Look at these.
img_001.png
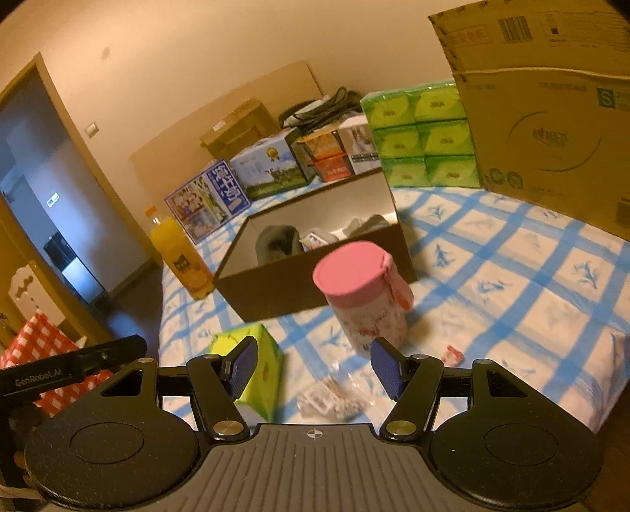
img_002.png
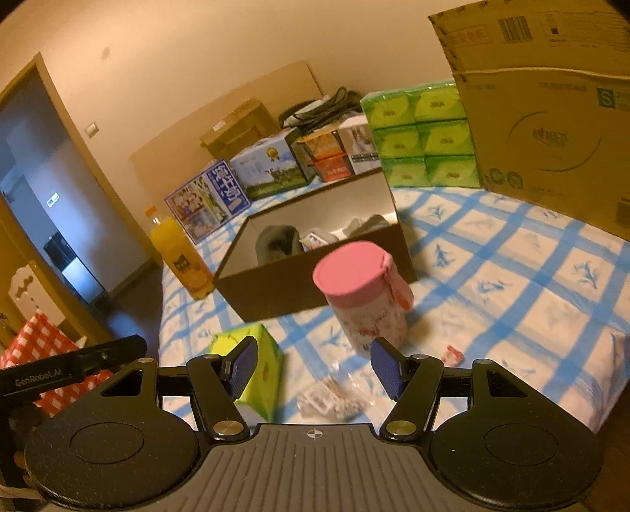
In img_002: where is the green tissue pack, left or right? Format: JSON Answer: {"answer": "right"}
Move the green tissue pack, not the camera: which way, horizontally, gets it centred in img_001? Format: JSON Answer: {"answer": "left"}
